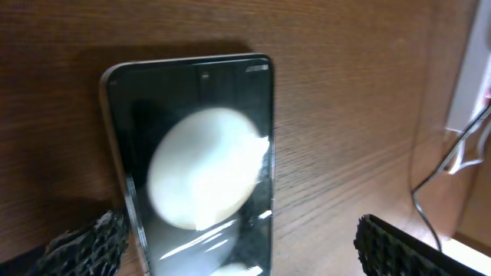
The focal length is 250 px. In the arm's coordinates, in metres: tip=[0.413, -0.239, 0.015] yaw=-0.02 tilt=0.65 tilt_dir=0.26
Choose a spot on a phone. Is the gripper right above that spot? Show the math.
Phone: at (163, 93)
Spot straight below the gripper: (211, 199)
Error right in the picture ≈ -0.019 m
Error up in the picture ≈ 0.050 m
Picture right, in the arm's axes = (cos(yaw), sin(yaw)) = (cos(-0.02), sin(-0.02)) = (1.000, -0.020)
Picture up, in the arm's axes = (-sin(yaw), cos(yaw)) = (0.020, 1.000)
Move = error right × picture right + error up × picture up = -0.019 × (1.000, -0.020) + 0.050 × (0.020, 1.000) = (-0.018, 0.050) m
Goal = tip + move = (0.413, -0.239) + (-0.018, 0.050) = (0.395, -0.189) m
Length of the move = √((-0.018)² + 0.050²) = 0.053 m
Lined up (within 0.02 m)? 0.053 ≥ 0.02, so no
